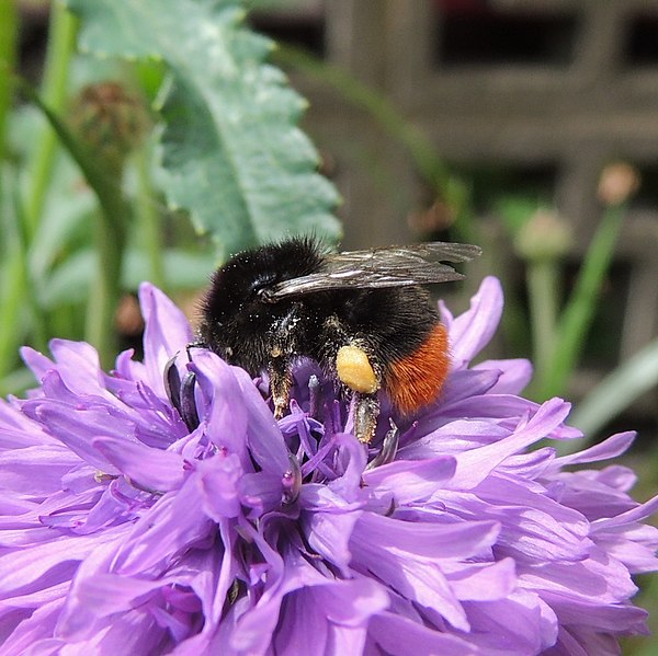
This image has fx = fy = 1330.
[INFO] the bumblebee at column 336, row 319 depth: 8.1 cm
